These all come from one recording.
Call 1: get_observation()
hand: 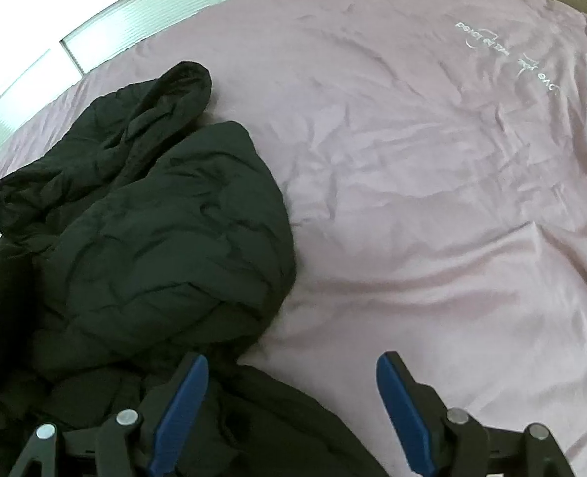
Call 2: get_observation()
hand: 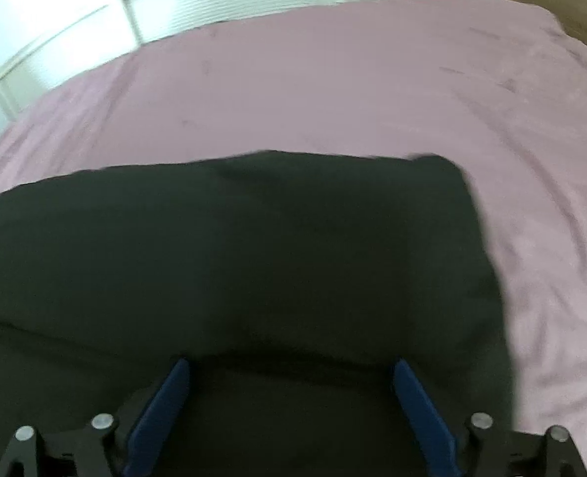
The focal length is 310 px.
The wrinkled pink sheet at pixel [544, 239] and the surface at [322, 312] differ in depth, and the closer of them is the surface at [322, 312].
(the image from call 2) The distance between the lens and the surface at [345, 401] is 0.106 metres.
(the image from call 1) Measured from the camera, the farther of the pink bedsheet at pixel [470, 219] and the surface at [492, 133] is the surface at [492, 133].
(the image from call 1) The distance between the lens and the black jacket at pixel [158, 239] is 0.210 metres.
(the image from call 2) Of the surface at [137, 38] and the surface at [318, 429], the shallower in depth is the surface at [318, 429].
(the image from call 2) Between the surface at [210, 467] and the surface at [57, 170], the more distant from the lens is the surface at [57, 170].
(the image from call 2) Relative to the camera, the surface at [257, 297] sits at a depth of 0.122 metres.
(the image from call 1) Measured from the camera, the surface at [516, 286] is 0.194 metres away.
